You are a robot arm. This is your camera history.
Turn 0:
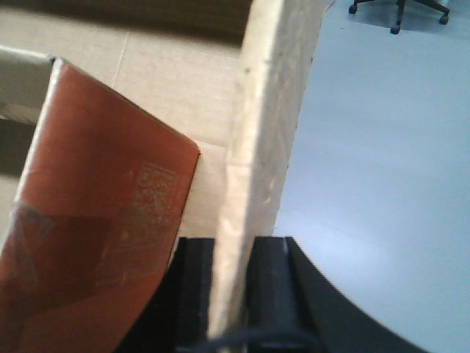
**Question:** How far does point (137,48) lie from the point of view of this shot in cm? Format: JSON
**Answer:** {"answer_cm": 29.1}

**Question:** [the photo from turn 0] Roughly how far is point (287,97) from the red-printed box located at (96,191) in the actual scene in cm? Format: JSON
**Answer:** {"answer_cm": 10.1}

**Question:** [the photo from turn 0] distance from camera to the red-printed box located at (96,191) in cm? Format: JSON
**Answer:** {"answer_cm": 17.5}

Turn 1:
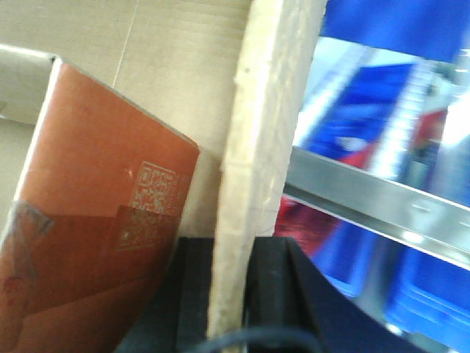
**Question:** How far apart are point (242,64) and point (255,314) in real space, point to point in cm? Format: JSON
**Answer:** {"answer_cm": 5.2}

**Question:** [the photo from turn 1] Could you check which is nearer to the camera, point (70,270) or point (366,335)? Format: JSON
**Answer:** {"answer": "point (366,335)"}

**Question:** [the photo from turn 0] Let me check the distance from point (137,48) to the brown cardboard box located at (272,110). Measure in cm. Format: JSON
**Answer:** {"answer_cm": 21.3}

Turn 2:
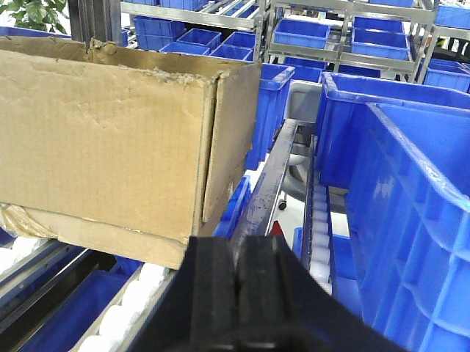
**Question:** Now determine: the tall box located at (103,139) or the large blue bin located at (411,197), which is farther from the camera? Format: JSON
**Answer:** {"answer": "tall box"}

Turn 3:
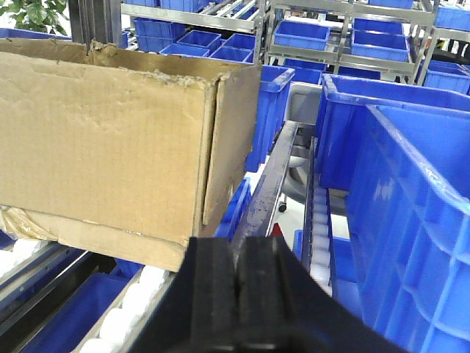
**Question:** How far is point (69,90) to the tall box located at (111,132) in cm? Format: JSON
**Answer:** {"answer_cm": 5.1}

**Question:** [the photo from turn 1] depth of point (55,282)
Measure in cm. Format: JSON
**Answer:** {"answer_cm": 9.0}

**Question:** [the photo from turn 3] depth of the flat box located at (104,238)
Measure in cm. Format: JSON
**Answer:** {"answer_cm": 37.8}

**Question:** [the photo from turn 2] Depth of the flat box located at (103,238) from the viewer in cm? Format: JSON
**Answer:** {"answer_cm": 38.0}

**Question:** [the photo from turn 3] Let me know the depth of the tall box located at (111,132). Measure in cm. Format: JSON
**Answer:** {"answer_cm": 32.9}

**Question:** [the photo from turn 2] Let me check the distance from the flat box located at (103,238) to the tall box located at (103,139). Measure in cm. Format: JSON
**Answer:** {"answer_cm": 11.1}

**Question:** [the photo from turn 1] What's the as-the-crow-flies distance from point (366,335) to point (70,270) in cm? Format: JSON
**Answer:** {"answer_cm": 7.2}

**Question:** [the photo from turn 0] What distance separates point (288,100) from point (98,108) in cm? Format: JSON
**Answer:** {"answer_cm": 8.7}

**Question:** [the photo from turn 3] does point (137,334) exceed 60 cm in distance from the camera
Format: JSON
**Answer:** {"answer": false}

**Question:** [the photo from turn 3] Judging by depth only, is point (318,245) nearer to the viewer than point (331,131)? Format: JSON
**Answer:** {"answer": true}

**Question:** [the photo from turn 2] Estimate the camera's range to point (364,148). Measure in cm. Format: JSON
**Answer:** {"answer_cm": 51.6}

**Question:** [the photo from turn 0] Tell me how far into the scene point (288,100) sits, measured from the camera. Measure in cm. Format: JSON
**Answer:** {"answer_cm": 14.7}

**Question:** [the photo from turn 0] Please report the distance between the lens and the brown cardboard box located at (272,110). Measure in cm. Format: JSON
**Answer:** {"answer_cm": 11.2}

